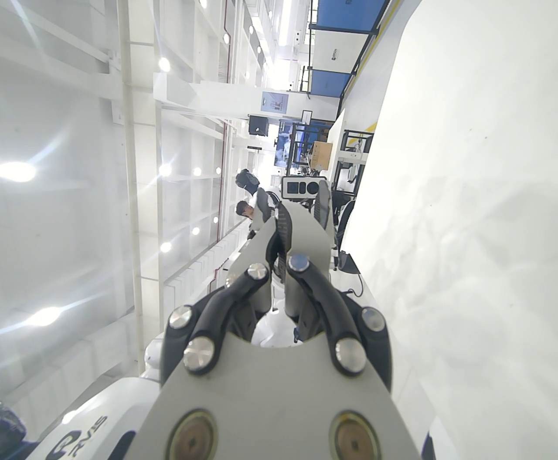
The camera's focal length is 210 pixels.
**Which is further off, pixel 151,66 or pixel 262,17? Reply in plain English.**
Pixel 262,17, it's more distant.

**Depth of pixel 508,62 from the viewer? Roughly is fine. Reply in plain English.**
Depth: 19 cm.

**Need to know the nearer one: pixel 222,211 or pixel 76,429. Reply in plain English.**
Pretty sure it's pixel 76,429.

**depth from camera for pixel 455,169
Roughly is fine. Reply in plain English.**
The depth is 23 cm.

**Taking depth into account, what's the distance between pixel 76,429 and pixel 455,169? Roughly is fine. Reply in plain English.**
It comes to 62 cm.

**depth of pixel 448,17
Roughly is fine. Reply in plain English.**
That's 29 cm.

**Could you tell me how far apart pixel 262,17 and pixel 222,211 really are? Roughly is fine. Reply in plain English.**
Close to 546 cm.

